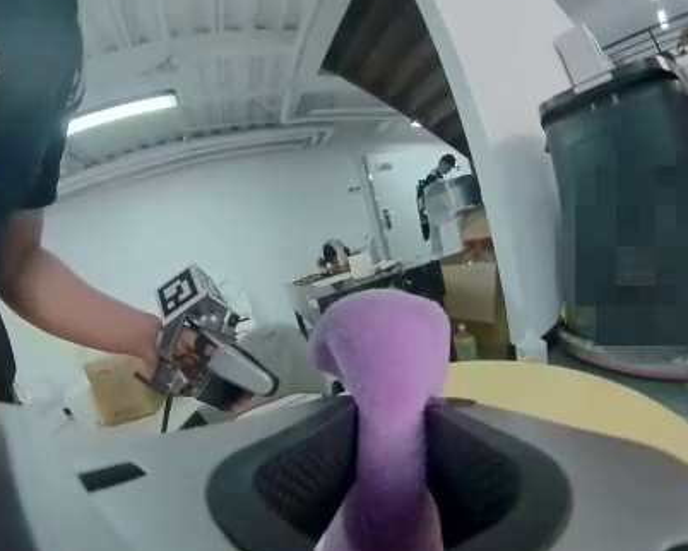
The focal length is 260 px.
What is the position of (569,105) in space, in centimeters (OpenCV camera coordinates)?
(68.1, -54.3, 52.6)

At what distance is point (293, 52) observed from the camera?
1.679 m

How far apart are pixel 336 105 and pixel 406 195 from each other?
1654 millimetres

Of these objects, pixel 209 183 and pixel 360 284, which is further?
pixel 209 183

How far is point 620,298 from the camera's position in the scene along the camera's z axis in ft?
1.774

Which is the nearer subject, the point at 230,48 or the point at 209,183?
the point at 230,48

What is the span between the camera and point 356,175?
11.516ft

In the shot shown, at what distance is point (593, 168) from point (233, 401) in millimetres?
1054

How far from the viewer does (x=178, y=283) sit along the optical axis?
305 millimetres

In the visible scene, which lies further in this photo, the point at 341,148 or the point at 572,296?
the point at 341,148

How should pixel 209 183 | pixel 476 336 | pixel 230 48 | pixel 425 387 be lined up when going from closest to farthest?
pixel 425 387, pixel 476 336, pixel 230 48, pixel 209 183

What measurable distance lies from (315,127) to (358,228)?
4.643 feet

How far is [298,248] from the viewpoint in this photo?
3280 millimetres

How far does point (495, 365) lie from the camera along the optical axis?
37.4 centimetres

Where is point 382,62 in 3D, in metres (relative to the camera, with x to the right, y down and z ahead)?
(0.270, -1.861, 1.847)

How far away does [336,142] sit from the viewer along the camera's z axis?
341.6 cm

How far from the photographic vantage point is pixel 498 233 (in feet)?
2.776

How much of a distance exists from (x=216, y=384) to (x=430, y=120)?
2818 mm

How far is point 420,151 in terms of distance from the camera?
3787mm

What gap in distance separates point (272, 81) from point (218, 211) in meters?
1.586

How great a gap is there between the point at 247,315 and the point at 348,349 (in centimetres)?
312.6

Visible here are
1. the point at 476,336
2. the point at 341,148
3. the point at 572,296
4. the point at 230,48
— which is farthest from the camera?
the point at 341,148

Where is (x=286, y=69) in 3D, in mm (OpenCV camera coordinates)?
(-613, -1943, 2080)
